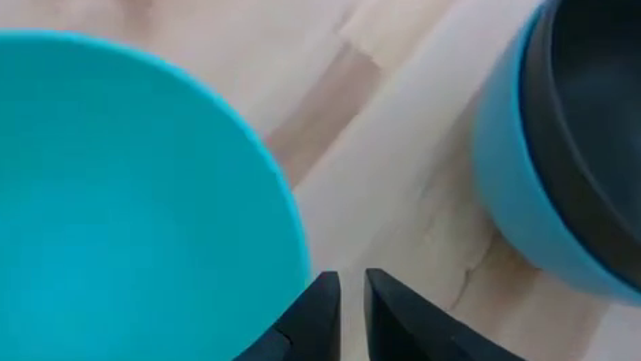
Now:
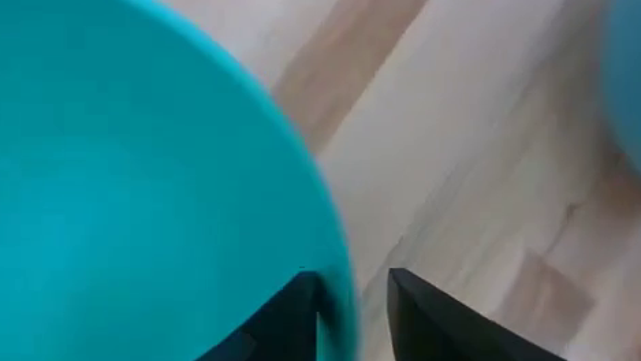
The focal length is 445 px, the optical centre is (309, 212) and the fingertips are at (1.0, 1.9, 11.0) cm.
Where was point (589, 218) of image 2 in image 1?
[484, 281]
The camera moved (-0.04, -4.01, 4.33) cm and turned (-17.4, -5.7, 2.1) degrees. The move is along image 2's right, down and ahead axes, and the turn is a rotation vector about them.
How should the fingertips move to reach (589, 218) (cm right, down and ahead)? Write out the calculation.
In image 1: (484, 281)
Lens distortion: small
Without the rotation = (484, 281) rotated by (17.4, 5.7, -2.1) degrees = (538, 137)
Parallax in y = 137 - 218 = -81 px
Pixels from centre = 137 - 212 = -75 px
Depth = (focal length * move down - pixels from centre * move ahead) / parallax = (445 * (-4.01) - (-75) * 4.33) / (-81) = (-1784.45 - (-324.75)) / (-81) = -1459.7 / (-81) = 18.0 cm
Right of the camera: about 11.5 cm
Down from the camera: about 0.2 cm
From the fingertips = (right, down, depth) - fingertips = (11.5, 0.2, 18.0) - (1.0, 1.9, 11.0) = (10.5, -1.7, 7.0) cm
Between the fingers? no
